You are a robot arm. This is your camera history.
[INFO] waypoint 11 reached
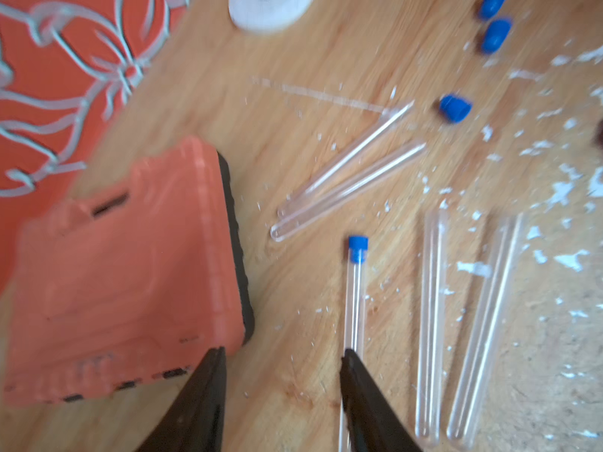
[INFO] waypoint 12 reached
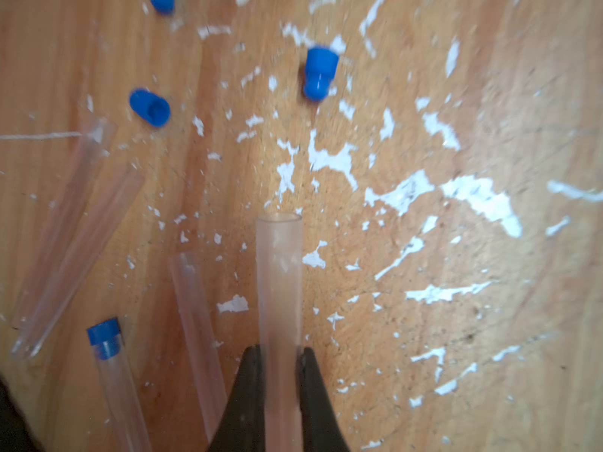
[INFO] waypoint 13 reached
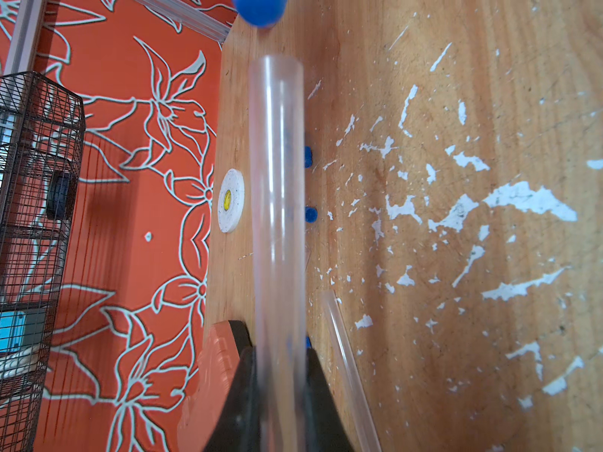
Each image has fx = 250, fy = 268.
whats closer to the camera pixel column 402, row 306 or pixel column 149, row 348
Pixel column 402, row 306 is closest.
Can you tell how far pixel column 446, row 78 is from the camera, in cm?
18 cm, roughly.
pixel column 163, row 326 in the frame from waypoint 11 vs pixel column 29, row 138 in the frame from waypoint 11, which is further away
That would be pixel column 29, row 138 in the frame from waypoint 11.
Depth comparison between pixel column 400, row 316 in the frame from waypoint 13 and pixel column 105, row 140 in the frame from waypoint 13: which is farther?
Farther: pixel column 105, row 140 in the frame from waypoint 13
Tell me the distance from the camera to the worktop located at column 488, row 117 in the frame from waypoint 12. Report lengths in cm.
Roughly 12 cm from the viewpoint.
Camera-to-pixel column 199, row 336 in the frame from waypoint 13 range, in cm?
Somewhere near 62 cm.
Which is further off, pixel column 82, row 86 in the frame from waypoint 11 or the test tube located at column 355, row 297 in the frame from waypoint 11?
It would be pixel column 82, row 86 in the frame from waypoint 11.
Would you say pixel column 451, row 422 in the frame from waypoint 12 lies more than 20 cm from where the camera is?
Nope
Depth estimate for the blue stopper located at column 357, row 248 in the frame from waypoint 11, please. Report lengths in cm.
I'd estimate 21 cm.
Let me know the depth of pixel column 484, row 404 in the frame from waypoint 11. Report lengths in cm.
It's about 18 cm away.
